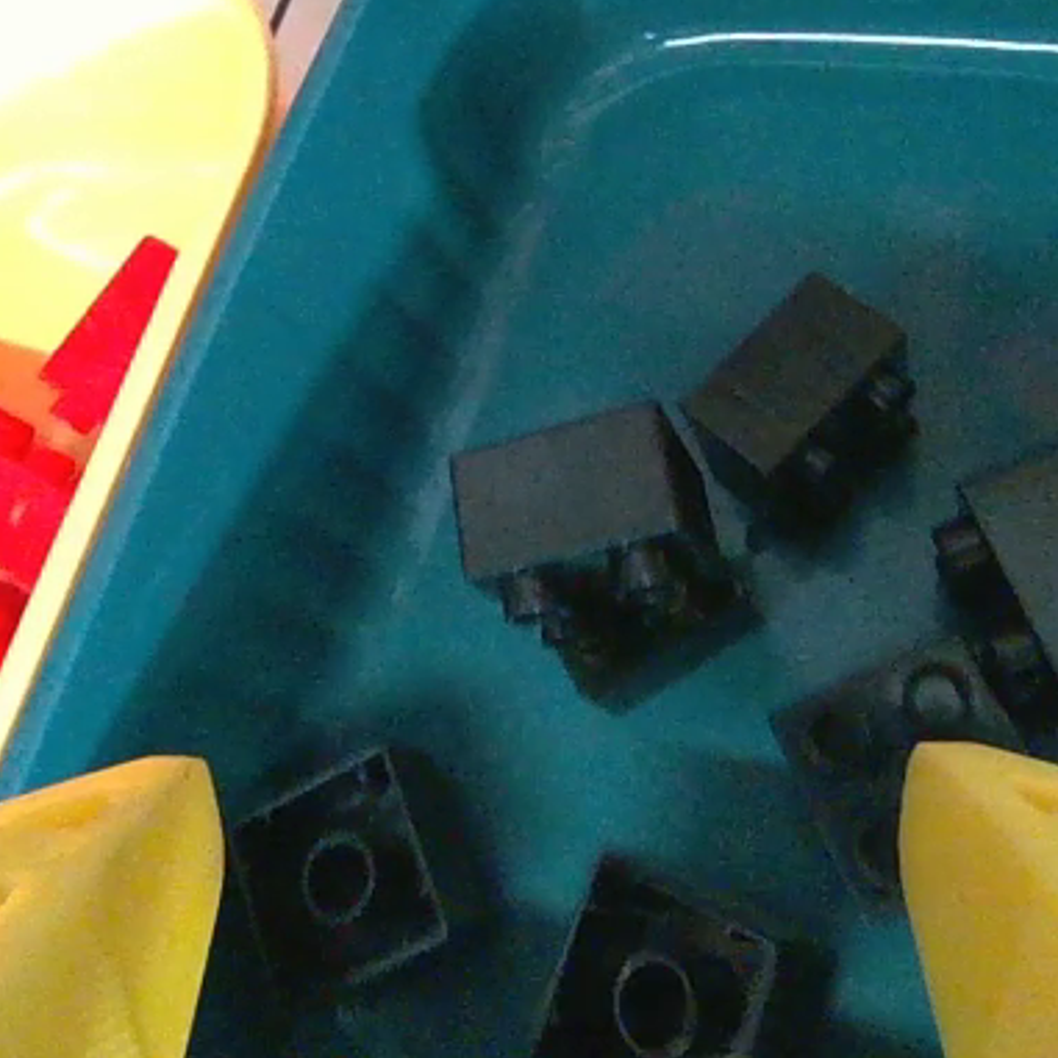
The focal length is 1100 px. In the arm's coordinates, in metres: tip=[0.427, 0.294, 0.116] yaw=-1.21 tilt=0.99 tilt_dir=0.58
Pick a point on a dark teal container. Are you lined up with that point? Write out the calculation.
Dark teal container: at (476, 37)
Going straight down, the gripper lands at: (747, 892)
Error right in the picture ~ -0.030 m
Error up in the picture ~ 0.152 m
Picture right, in the arm's axes = (cos(yaw), sin(yaw)) = (cos(-1.21), sin(-1.21)) = (0.353, -0.936)
Picture up, in the arm's axes = (-sin(yaw), cos(yaw)) = (0.936, 0.353)
Move = error right * picture right + error up * picture up = -0.030 * (0.353, -0.936) + 0.152 * (0.936, 0.353) = (0.132, 0.082) m
Target = tip + move = (0.427, 0.294) + (0.132, 0.082) = (0.559, 0.376) m
Length of the move = sqrt(0.132**2 + 0.082**2) = 0.155 m
Lined up (within 0.02 m)? 0.155 >= 0.02, so no
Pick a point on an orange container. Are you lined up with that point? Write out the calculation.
Orange container: at (4, 143)
Going straight down, the gripper lands at: (747, 892)
Error right in the picture ~ -0.172 m
Error up in the picture ~ 0.186 m
Picture right, in the arm's axes = (cos(yaw), sin(yaw)) = (cos(-1.21), sin(-1.21)) = (0.353, -0.936)
Picture up, in the arm's axes = (-sin(yaw), cos(yaw)) = (0.936, 0.353)
Move = error right * picture right + error up * picture up = -0.172 * (0.353, -0.936) + 0.186 * (0.936, 0.353) = (0.113, 0.227) m
Target = tip + move = (0.427, 0.294) + (0.113, 0.227) = (0.540, 0.521) m
Length of the move = sqrt(0.113**2 + 0.227**2) = 0.254 m
Lined up (within 0.02 m)? 0.254 >= 0.02, so no
